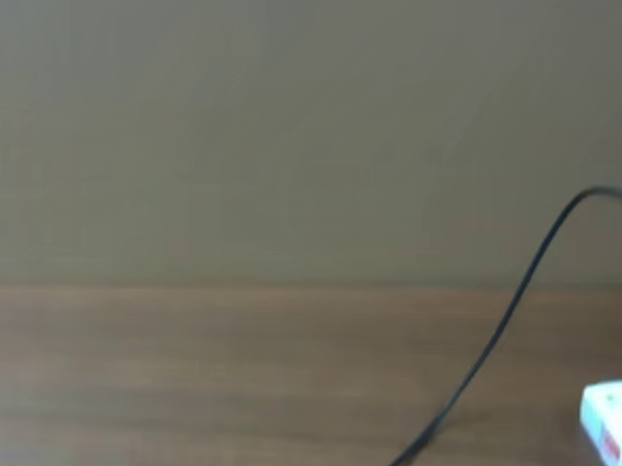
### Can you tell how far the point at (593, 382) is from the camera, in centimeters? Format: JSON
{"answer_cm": 49.1}

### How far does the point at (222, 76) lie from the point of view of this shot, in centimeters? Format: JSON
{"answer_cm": 61.6}

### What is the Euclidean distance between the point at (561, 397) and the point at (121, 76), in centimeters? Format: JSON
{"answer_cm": 45.8}

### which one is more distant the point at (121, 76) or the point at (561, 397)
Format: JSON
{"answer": "point at (121, 76)"}

